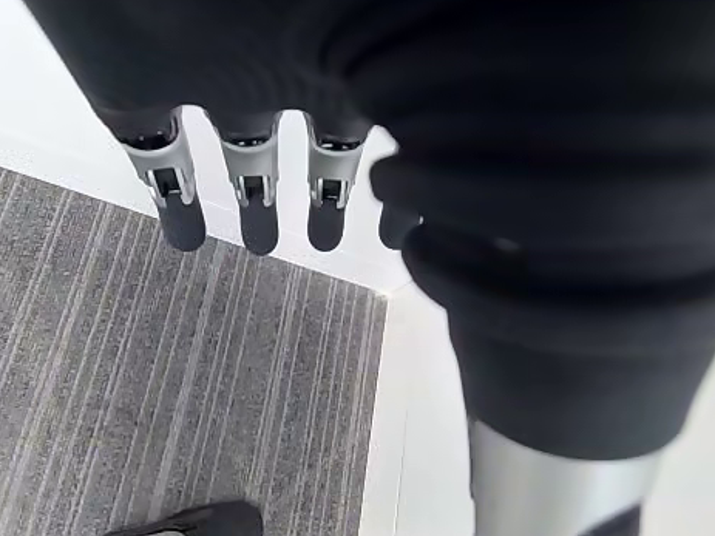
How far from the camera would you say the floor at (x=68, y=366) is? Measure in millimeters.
approx. 542 millimetres
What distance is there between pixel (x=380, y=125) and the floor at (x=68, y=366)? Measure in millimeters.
approx. 608 millimetres
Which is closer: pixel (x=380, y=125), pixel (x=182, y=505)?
pixel (x=380, y=125)
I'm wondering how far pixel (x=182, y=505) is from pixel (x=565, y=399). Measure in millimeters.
approx. 613 millimetres
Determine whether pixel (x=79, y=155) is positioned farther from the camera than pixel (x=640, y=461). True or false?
true
